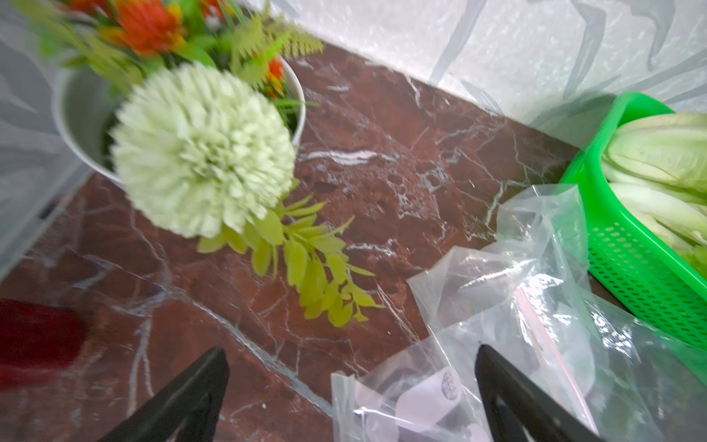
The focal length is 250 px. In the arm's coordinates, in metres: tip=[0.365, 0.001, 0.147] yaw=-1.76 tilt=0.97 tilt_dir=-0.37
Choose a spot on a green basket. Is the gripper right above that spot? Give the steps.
Green basket: at (637, 267)
Spot straight below the gripper: (313, 358)
Error right in the image ~ 0.334 m
Error up in the image ~ 0.078 m
Image right, in the arm's axes = (cos(yaw), sin(yaw)) = (cos(-1.76), sin(-1.76)) = (-0.188, -0.982)
Image up, in the arm's axes = (-sin(yaw), cos(yaw)) = (0.982, -0.188)
Move = error right * image right + error up * image up = 0.334 * (-0.188, -0.982) + 0.078 * (0.982, -0.188) = (0.014, -0.343) m
New position = tip + move = (0.365, 0.001) + (0.014, -0.343) = (0.379, -0.342) m
Length of the move = sqrt(0.014**2 + (-0.343)**2) = 0.343 m
Lined up (within 0.02 m)? 0.343 >= 0.02, so no
